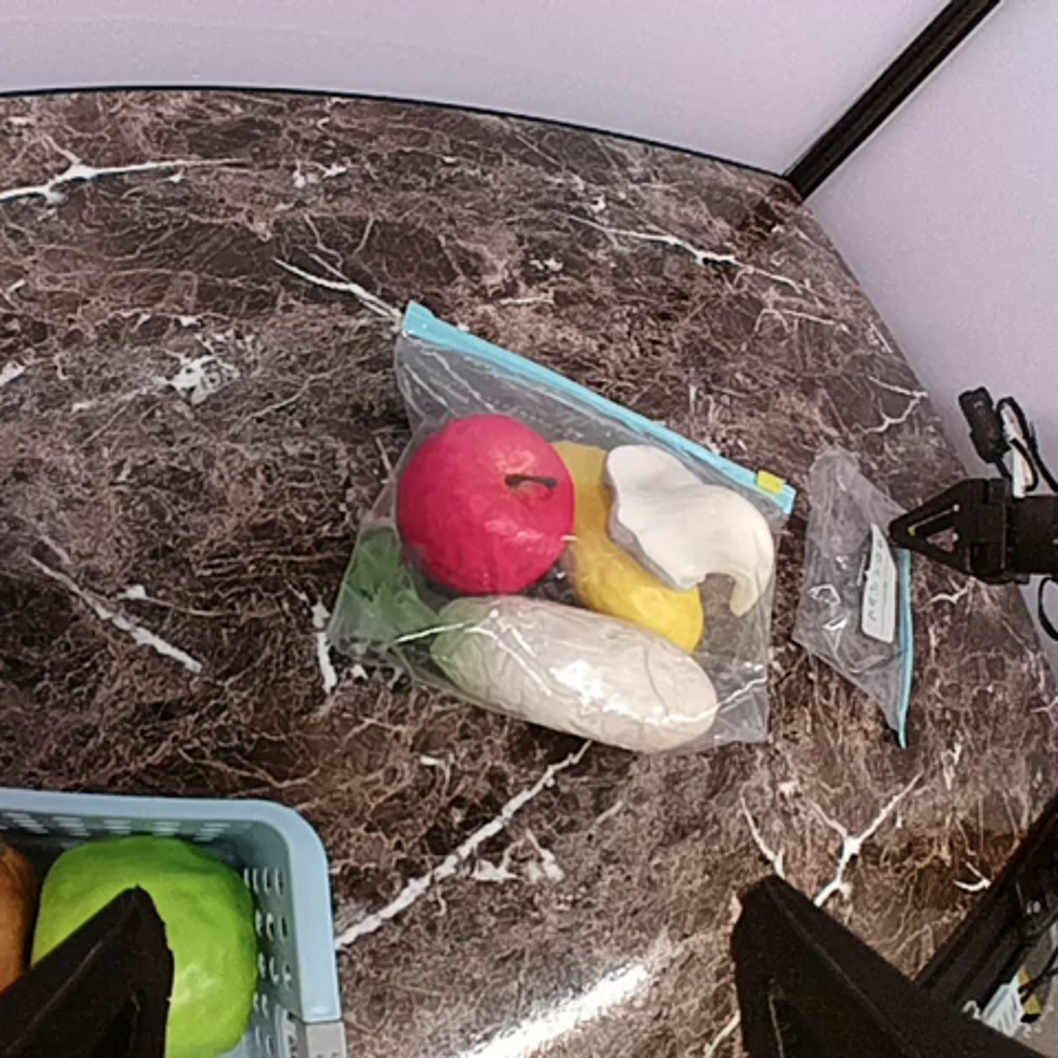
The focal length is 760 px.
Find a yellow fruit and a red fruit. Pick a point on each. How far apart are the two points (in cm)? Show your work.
Yellow fruit: at (611, 583), depth ≈ 32.8 cm
Red fruit: at (483, 486), depth ≈ 30.0 cm
Offset across the image ≈ 7.1 cm
Depth offset = 32.8 - 30.0 = 2.8 cm
Distance = sqrt(offset across the image^2 + depth offset^2) = sqrt(7.1^2 + 2.8^2) = 7.6 cm
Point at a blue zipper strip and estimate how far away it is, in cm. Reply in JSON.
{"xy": [419, 325], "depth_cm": 35.8}
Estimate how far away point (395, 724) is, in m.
0.312
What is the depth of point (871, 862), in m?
0.382
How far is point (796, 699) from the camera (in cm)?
40.8
